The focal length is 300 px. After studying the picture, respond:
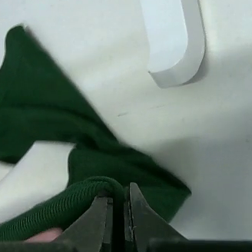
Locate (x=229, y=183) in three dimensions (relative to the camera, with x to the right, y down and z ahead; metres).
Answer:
(0.067, 0.038, 0.196)

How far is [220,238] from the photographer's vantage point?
0.683 ft

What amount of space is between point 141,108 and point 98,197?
11.6cm

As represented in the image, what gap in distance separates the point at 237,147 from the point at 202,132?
24 millimetres

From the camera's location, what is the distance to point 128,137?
0.24 meters

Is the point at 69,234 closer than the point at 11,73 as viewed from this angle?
Yes

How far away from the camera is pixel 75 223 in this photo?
0.09m

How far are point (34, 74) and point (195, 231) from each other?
190mm

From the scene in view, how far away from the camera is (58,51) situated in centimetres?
26.4

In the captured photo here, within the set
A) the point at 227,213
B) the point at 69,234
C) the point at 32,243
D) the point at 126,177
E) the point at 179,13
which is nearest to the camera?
the point at 32,243

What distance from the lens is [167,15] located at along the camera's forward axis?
17.5 cm

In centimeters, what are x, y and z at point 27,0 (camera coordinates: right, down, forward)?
(-8.8, -11.2, 27.4)

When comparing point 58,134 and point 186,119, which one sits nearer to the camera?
point 186,119

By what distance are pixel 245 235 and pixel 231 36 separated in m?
0.13

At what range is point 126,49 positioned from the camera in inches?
8.73

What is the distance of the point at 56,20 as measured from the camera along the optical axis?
25.8cm

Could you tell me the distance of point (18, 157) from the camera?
29.9cm
